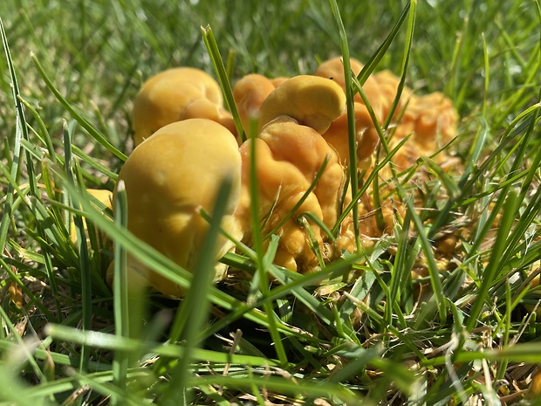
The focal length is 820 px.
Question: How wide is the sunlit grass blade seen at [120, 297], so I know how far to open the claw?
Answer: Roughly 0.4 cm

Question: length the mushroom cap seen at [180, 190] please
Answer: Roughly 4.9 cm

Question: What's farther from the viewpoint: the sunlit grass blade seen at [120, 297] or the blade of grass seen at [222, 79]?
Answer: The blade of grass

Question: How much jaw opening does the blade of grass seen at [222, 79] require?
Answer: Roughly 0.3 cm

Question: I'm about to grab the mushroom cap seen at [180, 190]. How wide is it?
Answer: Roughly 3.4 cm

